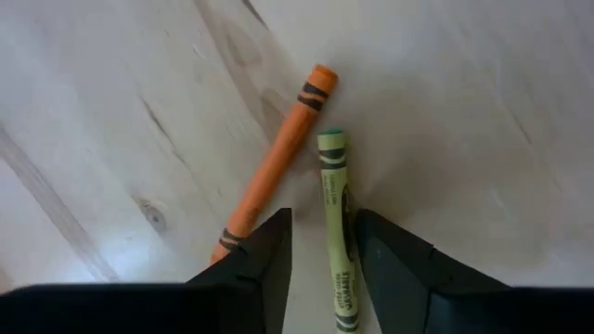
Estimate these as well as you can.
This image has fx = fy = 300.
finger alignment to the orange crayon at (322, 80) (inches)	left: 0.1; up: 2.0
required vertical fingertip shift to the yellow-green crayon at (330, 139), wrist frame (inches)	up: 1.3
